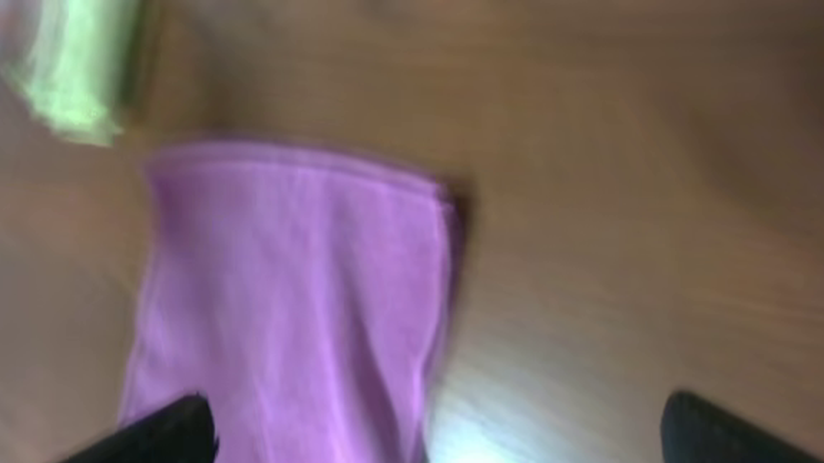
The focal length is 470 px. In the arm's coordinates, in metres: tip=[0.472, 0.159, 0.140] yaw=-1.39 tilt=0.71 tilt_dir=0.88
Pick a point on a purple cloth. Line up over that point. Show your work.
Purple cloth: pixel (294, 298)
Spot straight below the gripper: (582, 354)
Offset right in the image: about -0.188 m
Offset up in the image: about 0.025 m
Image right, in the arm's axes = (cos(yaw), sin(yaw)) = (cos(-1.39), sin(-1.39)) = (0.180, -0.984)
Image up, in the arm's axes = (-sin(yaw), cos(yaw)) = (0.984, 0.180)
Move = offset right * image right + offset up * image up = -0.188 * (0.180, -0.984) + 0.025 * (0.984, 0.180) = (-0.009, 0.189) m
Goal = tip + move = (0.472, 0.159) + (-0.009, 0.189) = (0.463, 0.348) m
Length of the move = sqrt((-0.009)^2 + 0.189^2) = 0.189 m
Lined up already (within 0.02 m)? 0.189 >= 0.02, so no
